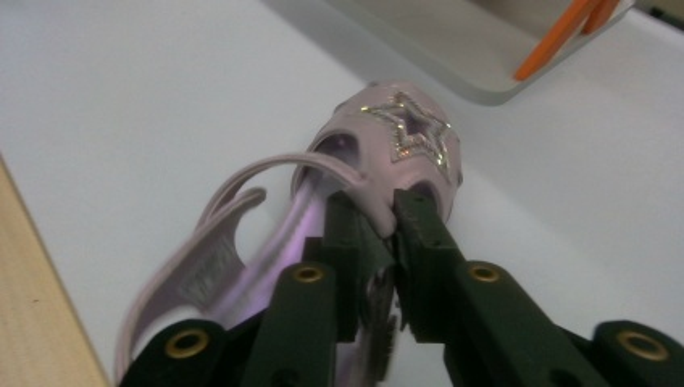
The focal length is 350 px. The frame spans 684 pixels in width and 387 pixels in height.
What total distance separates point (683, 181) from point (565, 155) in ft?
0.248

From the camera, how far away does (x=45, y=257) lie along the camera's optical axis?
154mm

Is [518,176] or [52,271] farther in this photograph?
[518,176]

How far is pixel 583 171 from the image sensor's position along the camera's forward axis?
212 mm

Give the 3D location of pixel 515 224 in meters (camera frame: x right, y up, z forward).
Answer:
(0.092, -0.017, 0.185)

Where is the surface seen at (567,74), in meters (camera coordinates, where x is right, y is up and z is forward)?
(0.175, 0.092, 0.269)

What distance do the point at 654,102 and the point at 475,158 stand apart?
173 mm

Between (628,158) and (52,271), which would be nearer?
(52,271)

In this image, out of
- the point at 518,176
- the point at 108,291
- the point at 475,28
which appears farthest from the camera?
the point at 475,28

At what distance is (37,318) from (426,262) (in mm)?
159

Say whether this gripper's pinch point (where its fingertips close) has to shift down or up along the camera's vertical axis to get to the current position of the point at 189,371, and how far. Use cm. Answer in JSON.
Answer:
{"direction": "down", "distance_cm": 1.9}

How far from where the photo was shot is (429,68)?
0.246 m

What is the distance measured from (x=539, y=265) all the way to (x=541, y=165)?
2.71 inches

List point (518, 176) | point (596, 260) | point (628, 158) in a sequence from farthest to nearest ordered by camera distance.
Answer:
point (628, 158) → point (518, 176) → point (596, 260)

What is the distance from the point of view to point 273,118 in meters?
0.205

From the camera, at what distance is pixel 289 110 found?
211 mm

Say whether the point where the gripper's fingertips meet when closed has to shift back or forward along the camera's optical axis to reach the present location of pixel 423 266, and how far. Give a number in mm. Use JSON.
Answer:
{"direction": "back", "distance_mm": 38}

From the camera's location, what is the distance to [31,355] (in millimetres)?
132

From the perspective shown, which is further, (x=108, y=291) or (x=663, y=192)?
(x=663, y=192)

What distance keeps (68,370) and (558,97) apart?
1.038 ft

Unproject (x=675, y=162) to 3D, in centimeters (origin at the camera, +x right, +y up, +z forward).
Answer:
(21.8, 2.0, 22.8)

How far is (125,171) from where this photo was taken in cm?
17.4

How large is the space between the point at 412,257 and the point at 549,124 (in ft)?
0.681

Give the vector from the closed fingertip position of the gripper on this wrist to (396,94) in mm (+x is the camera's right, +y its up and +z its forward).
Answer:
(15, 49, 39)

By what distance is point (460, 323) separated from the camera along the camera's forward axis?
2.59 inches

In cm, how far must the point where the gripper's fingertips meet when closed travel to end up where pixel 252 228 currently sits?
7.3

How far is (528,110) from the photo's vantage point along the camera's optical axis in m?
0.238
